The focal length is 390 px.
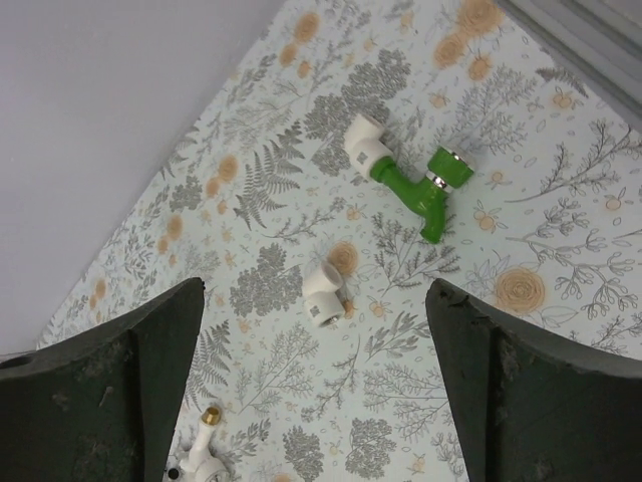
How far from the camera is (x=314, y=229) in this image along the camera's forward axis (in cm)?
47.0

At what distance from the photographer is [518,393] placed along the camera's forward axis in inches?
3.27

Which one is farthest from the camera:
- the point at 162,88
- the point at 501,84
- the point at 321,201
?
the point at 162,88

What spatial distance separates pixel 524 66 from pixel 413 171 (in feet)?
0.433

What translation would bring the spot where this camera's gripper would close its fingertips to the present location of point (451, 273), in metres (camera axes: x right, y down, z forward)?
(0.127, 0.012, 0.221)

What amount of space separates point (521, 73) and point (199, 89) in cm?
44.6

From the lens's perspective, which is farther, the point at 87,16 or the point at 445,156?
the point at 87,16

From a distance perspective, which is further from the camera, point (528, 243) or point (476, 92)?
point (476, 92)

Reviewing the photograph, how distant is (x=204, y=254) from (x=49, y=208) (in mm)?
289

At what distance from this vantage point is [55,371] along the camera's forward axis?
0.070 m

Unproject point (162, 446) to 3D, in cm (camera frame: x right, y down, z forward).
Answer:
(-4.5, 5.8, 11.1)

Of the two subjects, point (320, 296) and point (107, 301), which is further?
point (107, 301)

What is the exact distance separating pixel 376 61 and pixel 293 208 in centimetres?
19.4

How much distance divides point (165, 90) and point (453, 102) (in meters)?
0.411

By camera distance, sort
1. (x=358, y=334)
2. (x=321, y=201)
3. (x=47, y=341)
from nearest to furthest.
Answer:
(x=358, y=334), (x=321, y=201), (x=47, y=341)

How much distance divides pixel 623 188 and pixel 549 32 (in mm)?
150

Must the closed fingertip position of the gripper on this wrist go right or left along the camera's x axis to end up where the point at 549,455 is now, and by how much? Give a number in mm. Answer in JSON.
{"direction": "right", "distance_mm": 46}

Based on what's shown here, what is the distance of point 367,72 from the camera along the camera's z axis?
17.43 inches

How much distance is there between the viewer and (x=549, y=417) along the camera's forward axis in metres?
0.072

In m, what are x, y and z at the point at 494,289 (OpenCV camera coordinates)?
(0.155, 0.042, 0.348)

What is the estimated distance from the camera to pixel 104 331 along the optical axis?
0.095 metres

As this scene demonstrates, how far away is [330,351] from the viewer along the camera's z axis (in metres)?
0.443

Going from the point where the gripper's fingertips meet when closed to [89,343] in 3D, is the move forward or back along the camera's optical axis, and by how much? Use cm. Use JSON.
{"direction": "back", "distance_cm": 6.2}

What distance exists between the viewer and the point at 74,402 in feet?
0.235

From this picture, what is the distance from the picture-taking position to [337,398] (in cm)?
43.3

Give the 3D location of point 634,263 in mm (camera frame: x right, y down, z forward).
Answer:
(236, 16, 292)

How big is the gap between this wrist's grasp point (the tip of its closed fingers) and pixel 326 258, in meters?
0.306
